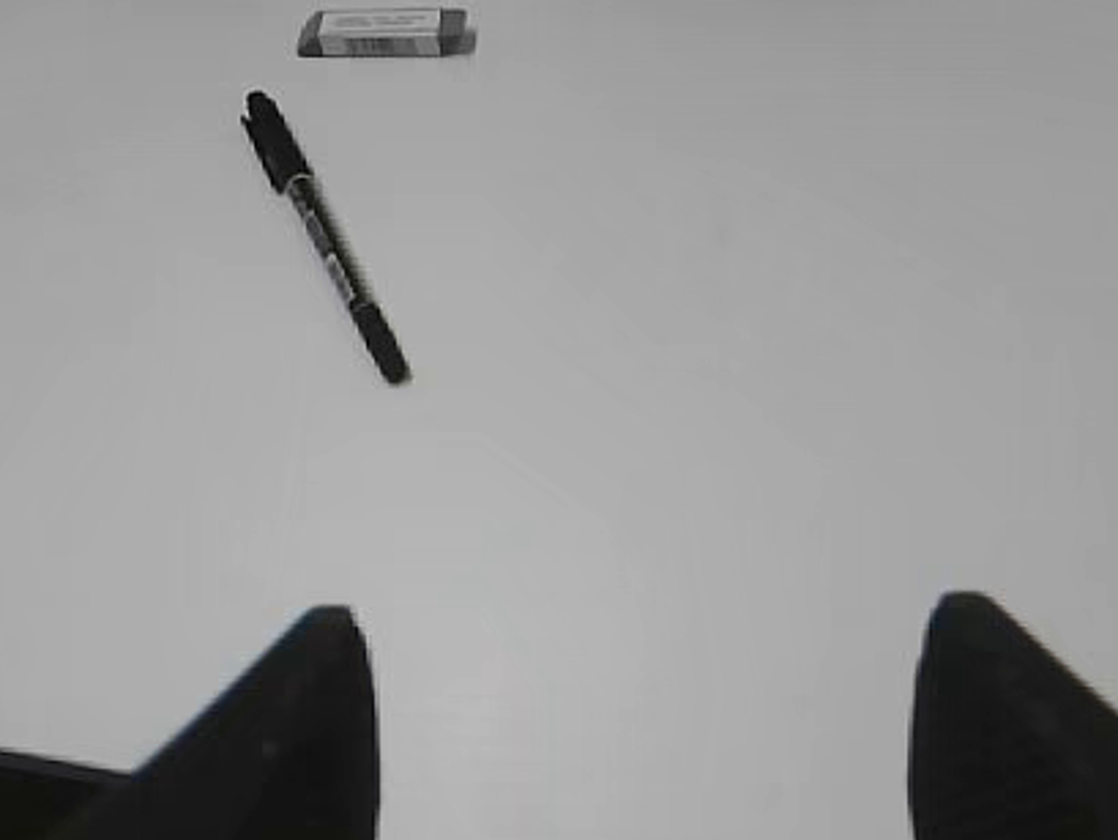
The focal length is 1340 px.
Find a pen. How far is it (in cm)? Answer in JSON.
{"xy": [326, 239], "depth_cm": 43.9}
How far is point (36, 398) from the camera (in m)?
0.420
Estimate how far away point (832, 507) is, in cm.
38.2
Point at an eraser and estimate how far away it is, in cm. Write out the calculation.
Location: (386, 28)
Endpoints: (302, 31), (471, 31)
Apparent size = 471 - 302 = 169 px
Actual size ≈ 6.3 cm
Depth = focal length * actual size / apparent size = 1340 * 6.3 / 169 = 50.0 cm
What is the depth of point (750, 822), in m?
0.334
